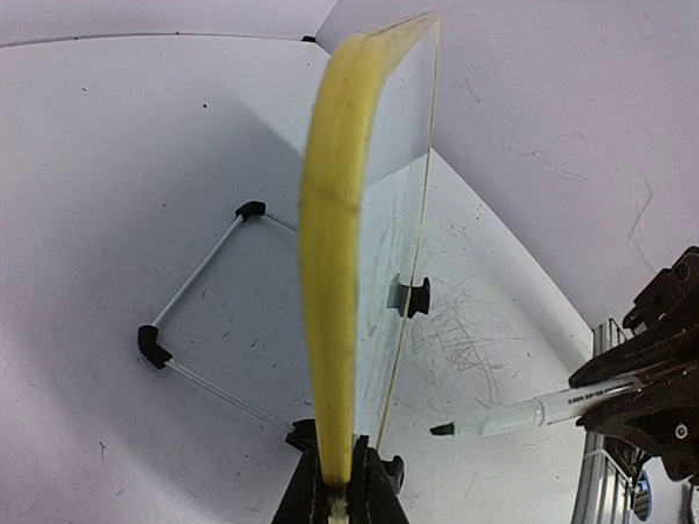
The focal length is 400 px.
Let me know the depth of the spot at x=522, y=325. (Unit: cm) 44.4 cm.
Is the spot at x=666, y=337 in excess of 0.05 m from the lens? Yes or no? Yes.
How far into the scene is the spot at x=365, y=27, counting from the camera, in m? 0.642 m.
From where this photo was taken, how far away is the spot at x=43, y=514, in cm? 11.7 cm.
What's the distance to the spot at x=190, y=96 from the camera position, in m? 0.358 m.
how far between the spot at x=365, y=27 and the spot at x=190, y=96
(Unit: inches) 16.9 in.
